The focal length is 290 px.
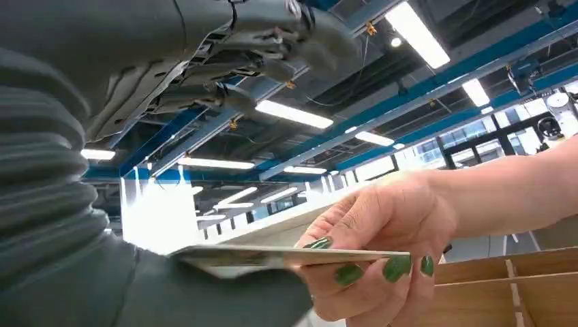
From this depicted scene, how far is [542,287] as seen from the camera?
7.85 inches

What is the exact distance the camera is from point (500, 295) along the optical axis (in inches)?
8.41

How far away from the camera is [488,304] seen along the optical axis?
0.716 feet

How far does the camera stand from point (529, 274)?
23.2 cm

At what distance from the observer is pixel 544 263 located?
227 millimetres

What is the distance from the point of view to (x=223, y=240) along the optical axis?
1.893ft

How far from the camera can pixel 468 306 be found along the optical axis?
0.226 meters
